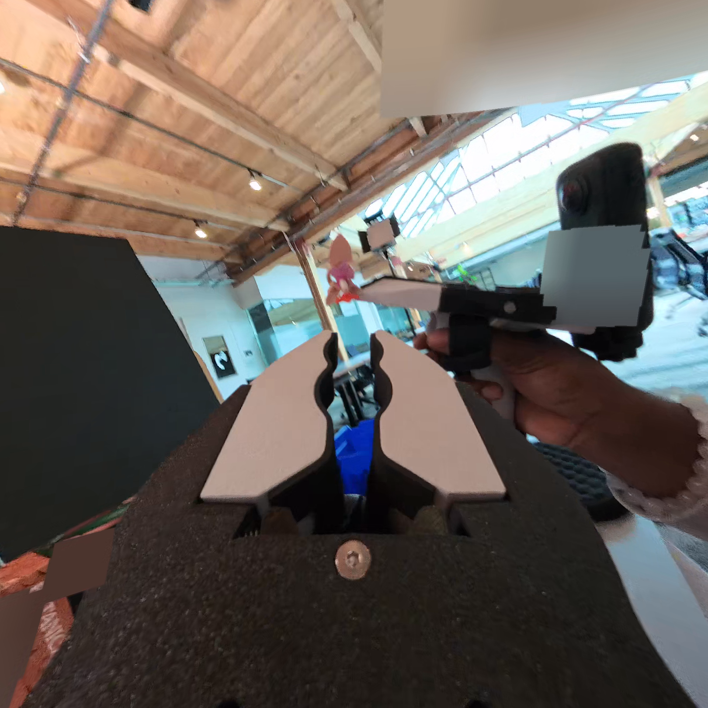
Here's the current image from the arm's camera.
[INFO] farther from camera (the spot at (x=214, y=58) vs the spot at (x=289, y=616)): the spot at (x=214, y=58)
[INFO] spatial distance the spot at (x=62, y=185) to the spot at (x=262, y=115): 7 feet
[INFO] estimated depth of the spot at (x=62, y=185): 10 feet
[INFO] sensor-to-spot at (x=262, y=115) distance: 10 feet
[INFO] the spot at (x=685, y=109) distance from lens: 13 feet
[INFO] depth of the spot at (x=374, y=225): 8 feet
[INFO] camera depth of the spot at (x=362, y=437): 2 feet
